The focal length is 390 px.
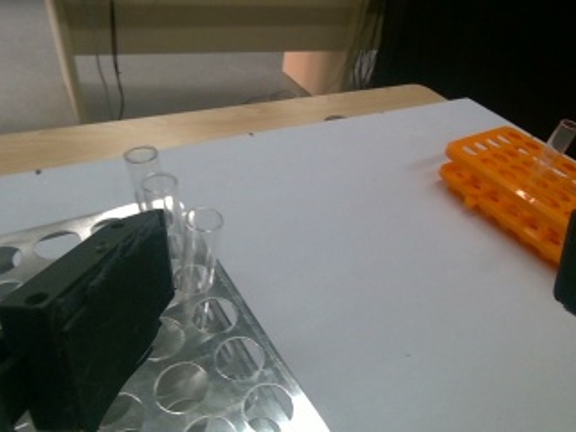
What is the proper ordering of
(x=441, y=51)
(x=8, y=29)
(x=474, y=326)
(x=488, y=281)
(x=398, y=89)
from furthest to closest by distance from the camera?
(x=8, y=29) > (x=441, y=51) > (x=398, y=89) > (x=488, y=281) > (x=474, y=326)

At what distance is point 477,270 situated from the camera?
1.044ft

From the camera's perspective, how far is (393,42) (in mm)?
1390

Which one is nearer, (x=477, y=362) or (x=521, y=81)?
(x=477, y=362)

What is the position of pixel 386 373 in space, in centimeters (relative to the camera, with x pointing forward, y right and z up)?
(24.0, 6.2, -9.9)

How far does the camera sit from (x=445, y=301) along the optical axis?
289 millimetres

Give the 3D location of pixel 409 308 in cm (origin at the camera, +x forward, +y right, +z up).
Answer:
(28.1, 9.0, -6.8)

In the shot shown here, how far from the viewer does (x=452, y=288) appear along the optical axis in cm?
30.0

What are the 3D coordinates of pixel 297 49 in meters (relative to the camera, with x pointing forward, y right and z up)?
(1.729, 0.047, 0.737)

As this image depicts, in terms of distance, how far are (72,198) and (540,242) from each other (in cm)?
39.6

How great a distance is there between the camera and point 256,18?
1.558 m

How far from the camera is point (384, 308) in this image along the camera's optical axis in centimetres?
27.8

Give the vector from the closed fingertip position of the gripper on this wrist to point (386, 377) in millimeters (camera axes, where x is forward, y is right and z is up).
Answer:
(128, 42, -98)

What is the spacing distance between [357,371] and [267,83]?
2098mm

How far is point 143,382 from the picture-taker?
5.83 inches

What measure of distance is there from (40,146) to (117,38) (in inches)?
45.71

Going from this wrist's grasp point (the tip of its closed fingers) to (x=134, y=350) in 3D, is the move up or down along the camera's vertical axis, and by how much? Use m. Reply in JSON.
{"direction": "down", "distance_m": 0.023}

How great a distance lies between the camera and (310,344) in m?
0.250

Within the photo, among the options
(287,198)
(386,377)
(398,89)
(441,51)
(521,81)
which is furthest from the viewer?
(441,51)

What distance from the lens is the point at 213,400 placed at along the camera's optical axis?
14.6 centimetres

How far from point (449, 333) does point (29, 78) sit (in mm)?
2212

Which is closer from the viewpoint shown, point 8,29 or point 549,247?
point 549,247

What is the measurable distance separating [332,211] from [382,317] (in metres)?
0.115

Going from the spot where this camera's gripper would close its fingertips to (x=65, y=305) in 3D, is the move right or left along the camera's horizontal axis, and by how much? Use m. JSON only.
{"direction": "left", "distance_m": 0.052}

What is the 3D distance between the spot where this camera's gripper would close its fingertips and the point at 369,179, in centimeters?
30.3

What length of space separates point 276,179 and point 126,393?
0.261 m

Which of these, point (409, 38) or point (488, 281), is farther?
point (409, 38)
